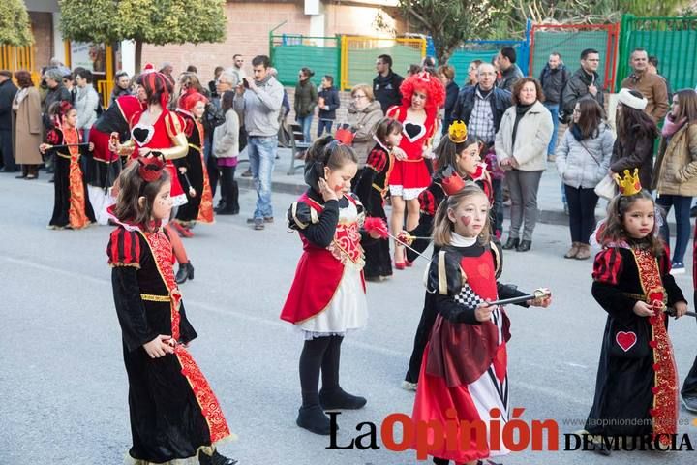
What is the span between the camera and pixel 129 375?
4664mm

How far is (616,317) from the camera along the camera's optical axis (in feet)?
16.7

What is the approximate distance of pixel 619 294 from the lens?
5059 millimetres

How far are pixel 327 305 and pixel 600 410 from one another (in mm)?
1523

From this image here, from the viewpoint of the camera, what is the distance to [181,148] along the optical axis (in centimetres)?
959

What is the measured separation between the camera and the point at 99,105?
15914 mm

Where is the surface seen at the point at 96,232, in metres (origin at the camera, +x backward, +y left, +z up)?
(-11.88, 3.02, -0.01)

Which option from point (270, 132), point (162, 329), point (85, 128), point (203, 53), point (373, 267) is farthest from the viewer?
point (203, 53)

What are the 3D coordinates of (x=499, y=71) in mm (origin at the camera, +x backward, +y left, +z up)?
(-13914, -2111, 2261)

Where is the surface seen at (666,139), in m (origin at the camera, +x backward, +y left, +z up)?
(-9.51, -3.05, 0.89)

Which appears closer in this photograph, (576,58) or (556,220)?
(556,220)

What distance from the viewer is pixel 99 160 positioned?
11.3 meters

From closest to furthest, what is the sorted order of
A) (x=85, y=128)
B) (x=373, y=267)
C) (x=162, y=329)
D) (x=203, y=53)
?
(x=162, y=329)
(x=373, y=267)
(x=85, y=128)
(x=203, y=53)

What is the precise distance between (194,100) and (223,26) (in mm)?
8330

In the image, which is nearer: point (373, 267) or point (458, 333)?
point (458, 333)

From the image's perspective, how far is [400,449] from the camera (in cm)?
523

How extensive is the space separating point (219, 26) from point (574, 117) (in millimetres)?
10068

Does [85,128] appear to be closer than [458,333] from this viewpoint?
No

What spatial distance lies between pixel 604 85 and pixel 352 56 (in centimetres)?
592

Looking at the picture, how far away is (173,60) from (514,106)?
1673 centimetres

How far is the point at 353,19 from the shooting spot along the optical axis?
1063 inches

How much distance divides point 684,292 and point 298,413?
15.5 feet

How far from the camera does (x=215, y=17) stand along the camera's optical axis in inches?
728
